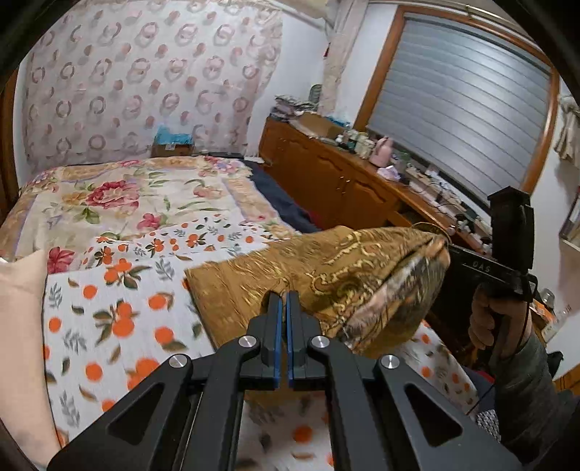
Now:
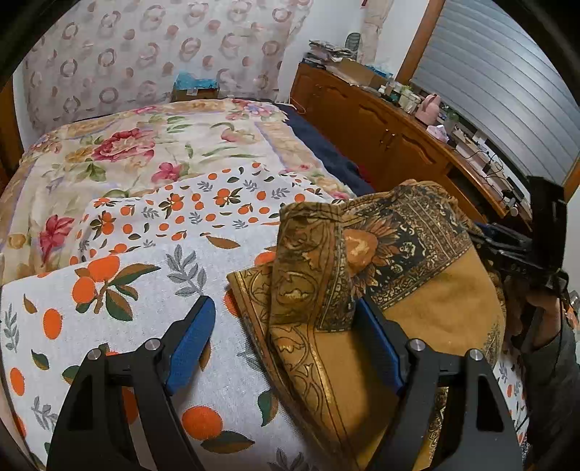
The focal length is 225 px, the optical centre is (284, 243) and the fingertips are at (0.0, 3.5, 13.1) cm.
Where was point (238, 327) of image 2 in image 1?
[187, 294]
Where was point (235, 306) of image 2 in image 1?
[187, 285]
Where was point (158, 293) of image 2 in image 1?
[151, 278]
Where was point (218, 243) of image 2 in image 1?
[183, 258]
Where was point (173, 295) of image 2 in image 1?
[158, 279]
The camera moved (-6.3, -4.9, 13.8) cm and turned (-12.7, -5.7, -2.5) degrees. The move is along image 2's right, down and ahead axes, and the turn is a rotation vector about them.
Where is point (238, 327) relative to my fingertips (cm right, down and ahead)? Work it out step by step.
Match in image 1: (187, 294)
Lens distortion: small
Corrected for the turn = (187, 294) rotated by (12.7, 5.7, 2.5) degrees = (213, 239)
Shift in y = 239 - 327 = -88 px
Pixels from centre = 239 - 243 = -4 px
Depth = (focal length · move down - pixels from centre · move ahead) / shift = (225 · (-4.9) - (-4) · 13.8) / (-88) = (-1102.5 - (-55.2)) / (-88) = -1047.3 / (-88) = 11.9 cm
Right of the camera ≈ -2.6 cm
Down from the camera ≈ 4.7 cm
From the fingertips = (right, down, depth) - fingertips = (-2.6, 4.7, 11.9) - (0.0, 3.5, 13.1) = (-2.6, 1.2, -1.2) cm
Between the fingers? maybe
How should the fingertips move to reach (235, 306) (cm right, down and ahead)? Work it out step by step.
Match in image 1: (187, 285)
Lens distortion: small
Corrected for the turn = (187, 285) rotated by (12.7, 5.7, 2.5) degrees = (213, 230)
Shift in y = 230 - 306 = -76 px
Pixels from centre = 230 - 243 = -13 px
Depth = (focal length · move down - pixels from centre · move ahead) / shift = (225 · (-4.9) - (-13) · 13.8) / (-76) = (-1102.5 - (-179.4)) / (-76) = -923.1 / (-76) = 12.1 cm
Right of the camera ≈ -2.8 cm
Down from the camera ≈ 3.6 cm
From the fingertips = (right, down, depth) - fingertips = (-2.8, 3.6, 12.1) - (0.0, 3.5, 13.1) = (-2.8, 0.1, -1.0) cm
Between the fingers? maybe
